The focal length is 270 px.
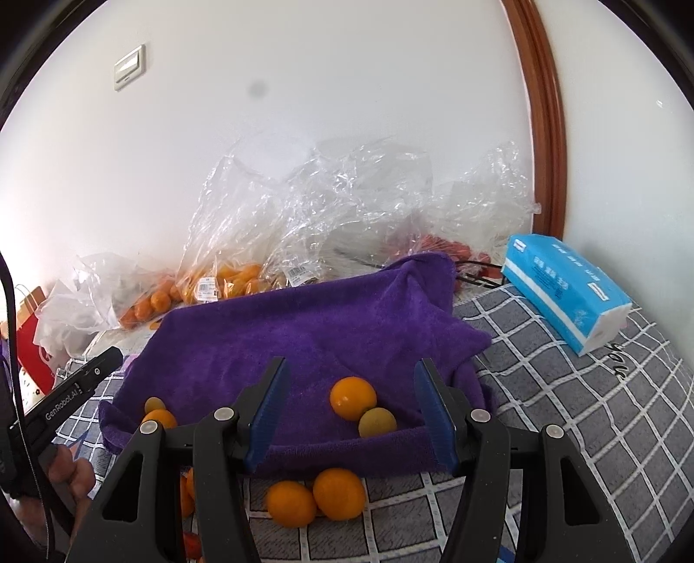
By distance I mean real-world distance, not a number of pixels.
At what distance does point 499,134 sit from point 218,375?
583mm

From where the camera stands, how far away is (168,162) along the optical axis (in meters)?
0.360

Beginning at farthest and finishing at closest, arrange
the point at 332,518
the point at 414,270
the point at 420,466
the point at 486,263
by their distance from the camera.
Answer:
the point at 486,263
the point at 414,270
the point at 420,466
the point at 332,518

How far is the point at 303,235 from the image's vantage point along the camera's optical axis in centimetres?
33.4

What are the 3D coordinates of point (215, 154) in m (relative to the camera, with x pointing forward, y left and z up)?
(0.369, 0.233, 0.241)

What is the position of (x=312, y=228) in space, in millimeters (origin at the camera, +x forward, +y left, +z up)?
(329, 50, 85)

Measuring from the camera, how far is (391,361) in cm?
23.5

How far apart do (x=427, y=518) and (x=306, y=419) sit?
0.119m

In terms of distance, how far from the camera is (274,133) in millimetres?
365

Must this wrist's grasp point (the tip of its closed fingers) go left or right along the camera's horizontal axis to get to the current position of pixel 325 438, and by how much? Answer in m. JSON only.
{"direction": "left", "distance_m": 0.021}

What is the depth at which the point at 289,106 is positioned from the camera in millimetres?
345

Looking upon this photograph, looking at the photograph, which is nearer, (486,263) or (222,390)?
(222,390)

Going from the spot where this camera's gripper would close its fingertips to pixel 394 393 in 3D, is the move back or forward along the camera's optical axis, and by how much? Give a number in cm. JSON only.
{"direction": "forward", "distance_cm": 7.3}

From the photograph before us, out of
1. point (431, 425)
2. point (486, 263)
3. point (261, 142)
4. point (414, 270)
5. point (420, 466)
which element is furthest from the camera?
point (261, 142)

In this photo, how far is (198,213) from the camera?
348 millimetres

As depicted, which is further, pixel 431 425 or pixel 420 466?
pixel 420 466

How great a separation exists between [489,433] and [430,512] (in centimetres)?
10.7

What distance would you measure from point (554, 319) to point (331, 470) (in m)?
0.245

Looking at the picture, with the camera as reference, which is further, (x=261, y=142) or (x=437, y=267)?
(x=261, y=142)

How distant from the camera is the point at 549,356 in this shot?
187 millimetres

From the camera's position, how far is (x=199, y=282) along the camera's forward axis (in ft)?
1.253

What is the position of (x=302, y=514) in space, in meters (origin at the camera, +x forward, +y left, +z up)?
(0.117, 0.029, -0.129)

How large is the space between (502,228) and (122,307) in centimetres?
63.4

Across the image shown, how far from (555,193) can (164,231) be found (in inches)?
30.57

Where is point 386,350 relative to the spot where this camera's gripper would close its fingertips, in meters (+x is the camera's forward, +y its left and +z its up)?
(0.118, -0.032, -0.015)

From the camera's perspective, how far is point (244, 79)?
0.308 m

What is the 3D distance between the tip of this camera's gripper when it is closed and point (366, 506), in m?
0.098
